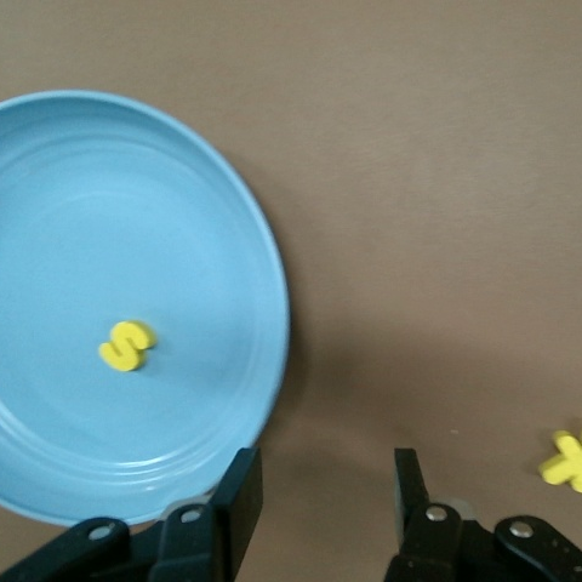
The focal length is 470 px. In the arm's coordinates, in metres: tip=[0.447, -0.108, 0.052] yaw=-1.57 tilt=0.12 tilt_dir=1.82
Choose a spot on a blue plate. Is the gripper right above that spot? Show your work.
Blue plate: pixel (107, 217)
Spot straight below the gripper: (349, 410)
Gap right in the image ≈ -0.115 m
Gap up in the image ≈ 0.095 m
Image right, in the arm's axes = (cos(yaw), sin(yaw)) = (cos(-1.57), sin(-1.57)) = (0.001, -1.000)
Image up, in the arm's axes = (-sin(yaw), cos(yaw)) = (1.000, 0.001)
Move = gap right × image right + gap up × image up = -0.115 × (0.001, -1.000) + 0.095 × (1.000, 0.001) = (0.095, 0.115) m
New position = tip + move = (0.447, -0.108) + (0.095, 0.115) = (0.542, 0.007) m
Length of the move = √(0.095² + 0.115²) = 0.149 m
Lined up (within 0.02 m)? 0.149 ≥ 0.02, so no
